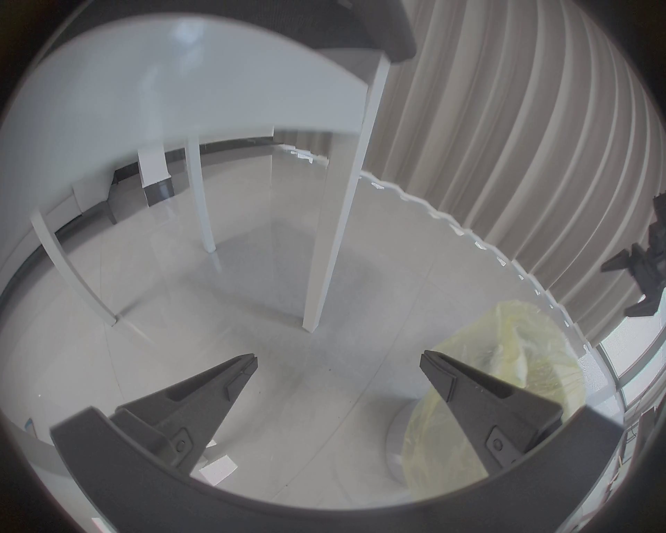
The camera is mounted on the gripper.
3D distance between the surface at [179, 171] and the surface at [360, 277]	1323 millimetres.
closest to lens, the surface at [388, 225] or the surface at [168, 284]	The surface at [168, 284].
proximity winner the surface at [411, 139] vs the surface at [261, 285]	The surface at [261, 285].
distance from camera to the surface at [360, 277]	530 millimetres.
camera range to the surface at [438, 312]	492 millimetres.
